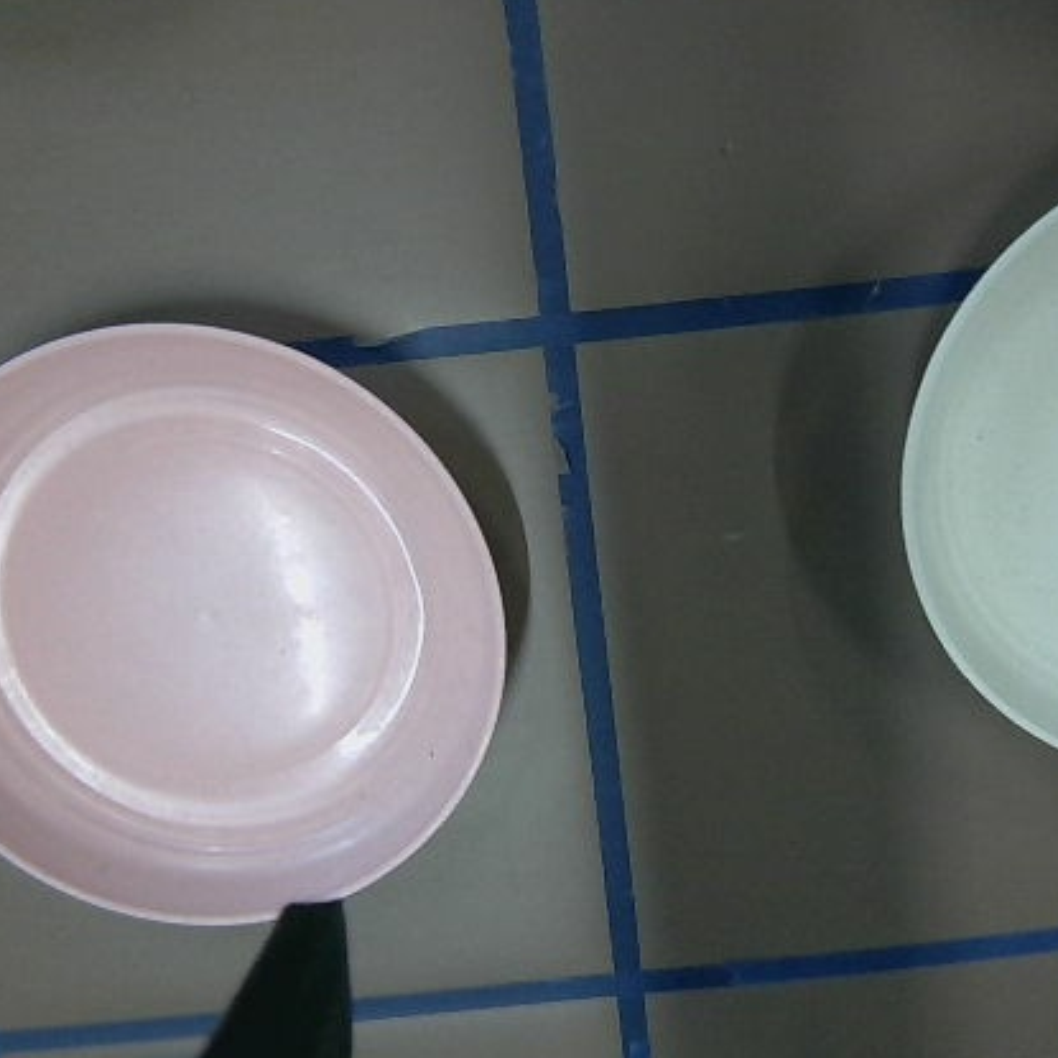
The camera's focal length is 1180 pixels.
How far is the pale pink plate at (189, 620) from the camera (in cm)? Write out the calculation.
Real size ≈ 18.4 cm
Edges: (187, 327), (187, 921)
Size in pixels = 921 - 327 = 594 px
Distance from the camera = focal length · real size / size in pixels = 1180 · 18.4 / 594 = 36.6 cm
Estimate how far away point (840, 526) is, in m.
0.354
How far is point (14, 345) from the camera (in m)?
0.340
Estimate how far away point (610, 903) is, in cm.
38.2
